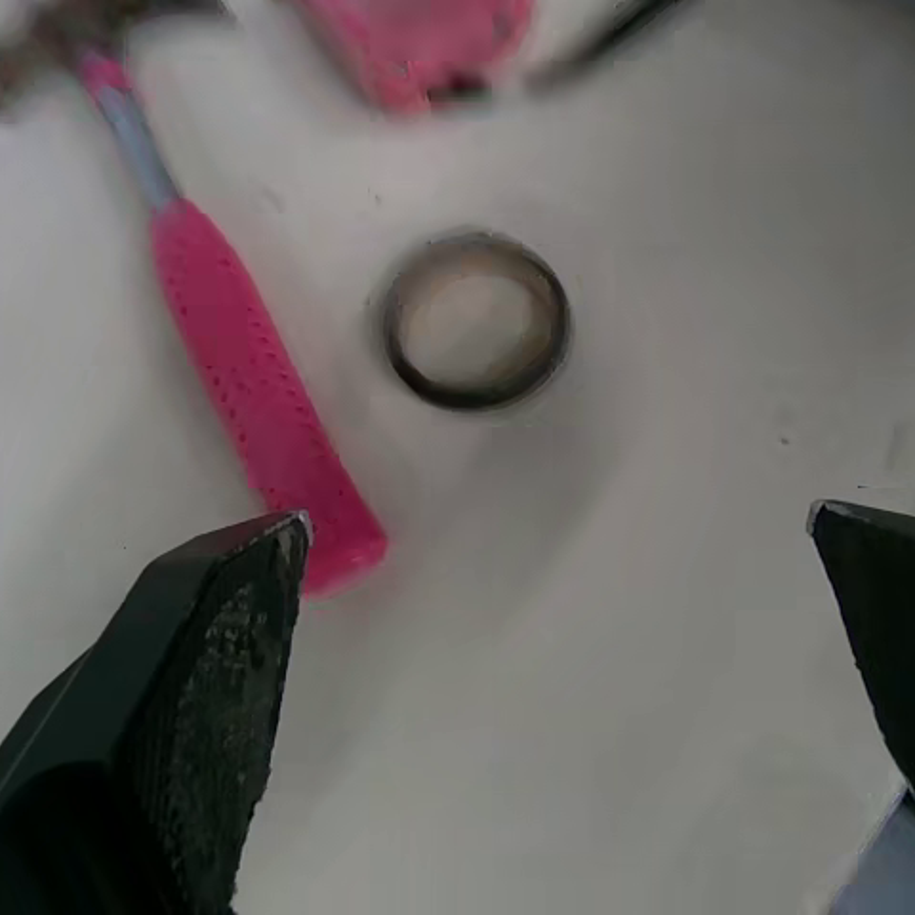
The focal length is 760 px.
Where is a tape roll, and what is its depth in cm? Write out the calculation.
Pixel: (475, 345)
Edge pixels: (392, 363), (557, 280)
Size in pixels = sqrt((557 - 392)^2 + (363 - 280)^2) = 185 px
Real size ≈ 4.2 cm
Depth = focal length * real size / size in pixels = 760 * 4.2 / 185 = 17.3 cm
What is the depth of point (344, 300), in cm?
17.2
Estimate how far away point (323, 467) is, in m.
0.158
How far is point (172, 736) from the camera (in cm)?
6.1
